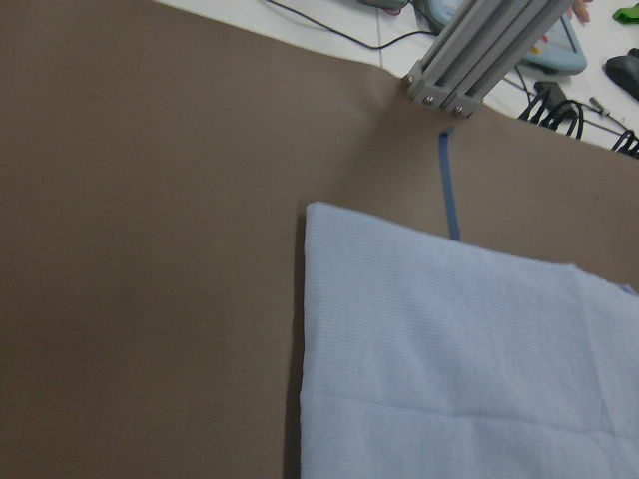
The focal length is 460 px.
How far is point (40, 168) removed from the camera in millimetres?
273

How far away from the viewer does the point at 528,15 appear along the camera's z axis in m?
0.353

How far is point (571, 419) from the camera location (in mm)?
332

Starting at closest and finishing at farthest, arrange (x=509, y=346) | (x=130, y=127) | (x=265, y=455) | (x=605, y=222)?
(x=265, y=455) < (x=130, y=127) < (x=509, y=346) < (x=605, y=222)

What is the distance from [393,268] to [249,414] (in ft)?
0.466

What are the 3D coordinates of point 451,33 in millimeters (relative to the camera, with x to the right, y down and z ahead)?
(108, -171, 380)

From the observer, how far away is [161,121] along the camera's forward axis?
319mm

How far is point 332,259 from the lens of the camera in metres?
0.316

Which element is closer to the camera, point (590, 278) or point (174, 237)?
point (174, 237)

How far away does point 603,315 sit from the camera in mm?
390

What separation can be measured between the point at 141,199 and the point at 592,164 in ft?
1.494

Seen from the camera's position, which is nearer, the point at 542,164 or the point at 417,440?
the point at 417,440

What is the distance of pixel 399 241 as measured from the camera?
0.343 meters

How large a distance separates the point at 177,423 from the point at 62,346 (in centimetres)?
7.0

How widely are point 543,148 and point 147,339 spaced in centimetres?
41.9

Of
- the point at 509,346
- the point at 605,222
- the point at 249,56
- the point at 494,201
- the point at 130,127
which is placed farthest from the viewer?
the point at 605,222

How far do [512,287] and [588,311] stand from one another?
7.8 cm

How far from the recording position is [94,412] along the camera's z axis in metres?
0.227

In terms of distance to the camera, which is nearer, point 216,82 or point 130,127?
point 130,127

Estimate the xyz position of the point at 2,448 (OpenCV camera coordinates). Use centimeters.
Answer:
(-14.4, 9.3, 20.8)

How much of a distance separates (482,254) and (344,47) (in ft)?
1.191

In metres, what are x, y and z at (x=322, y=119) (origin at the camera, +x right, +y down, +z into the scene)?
(0.002, -0.100, 0.377)

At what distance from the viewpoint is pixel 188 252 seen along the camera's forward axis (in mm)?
283
